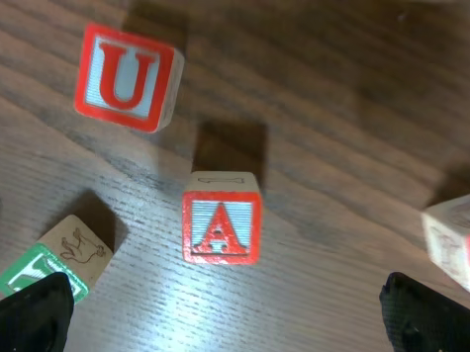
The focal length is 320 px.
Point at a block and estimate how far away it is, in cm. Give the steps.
Pixel: (130, 67)
Edges: (115, 121), (138, 36)
Span in pixels = √((138 - 115)² + (121 - 36)²) = 88 px
Physical span ≈ 2.9 cm
Depth = focal length · physical span / span in pixels = 320 · 2.9 / 88 = 10.5 cm
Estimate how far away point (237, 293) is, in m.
0.17
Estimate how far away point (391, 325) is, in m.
0.09
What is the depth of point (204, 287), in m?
0.16
